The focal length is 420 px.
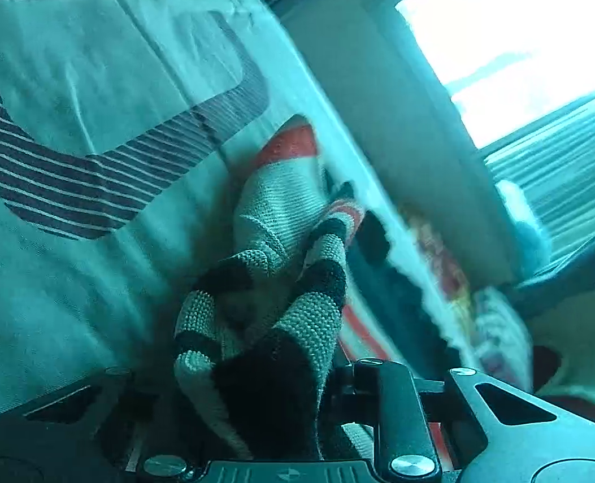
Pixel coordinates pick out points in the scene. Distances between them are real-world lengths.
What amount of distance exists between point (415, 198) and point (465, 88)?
22.85 inches

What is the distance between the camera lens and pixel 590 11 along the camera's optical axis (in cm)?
139.7

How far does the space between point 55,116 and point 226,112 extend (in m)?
0.122

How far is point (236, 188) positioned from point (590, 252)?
2233 mm

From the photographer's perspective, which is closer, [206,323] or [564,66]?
[206,323]

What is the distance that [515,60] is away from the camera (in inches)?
64.89

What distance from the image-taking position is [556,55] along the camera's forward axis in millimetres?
1585

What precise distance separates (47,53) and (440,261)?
1.568 metres

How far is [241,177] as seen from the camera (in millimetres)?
217

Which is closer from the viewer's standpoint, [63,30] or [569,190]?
[63,30]

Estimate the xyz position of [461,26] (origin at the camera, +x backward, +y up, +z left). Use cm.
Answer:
(-164.1, 96.8, -74.3)

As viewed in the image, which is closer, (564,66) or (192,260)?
(192,260)

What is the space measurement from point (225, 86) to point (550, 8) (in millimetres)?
1981

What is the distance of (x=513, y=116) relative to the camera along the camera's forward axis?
1796 millimetres

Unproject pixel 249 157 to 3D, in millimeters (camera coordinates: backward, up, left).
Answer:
(-235, 47, 27)

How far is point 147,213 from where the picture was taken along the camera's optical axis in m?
0.147

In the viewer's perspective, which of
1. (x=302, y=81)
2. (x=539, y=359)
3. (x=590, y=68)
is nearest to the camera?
(x=302, y=81)

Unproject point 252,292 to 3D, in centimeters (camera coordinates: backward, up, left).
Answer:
(-13.8, -1.7, 1.5)

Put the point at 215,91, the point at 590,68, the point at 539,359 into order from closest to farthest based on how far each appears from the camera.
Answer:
the point at 215,91 < the point at 590,68 < the point at 539,359

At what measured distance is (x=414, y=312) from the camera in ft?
1.096

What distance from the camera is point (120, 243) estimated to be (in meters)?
0.131

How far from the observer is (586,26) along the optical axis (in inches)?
57.40

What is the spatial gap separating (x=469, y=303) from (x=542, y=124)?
0.923m
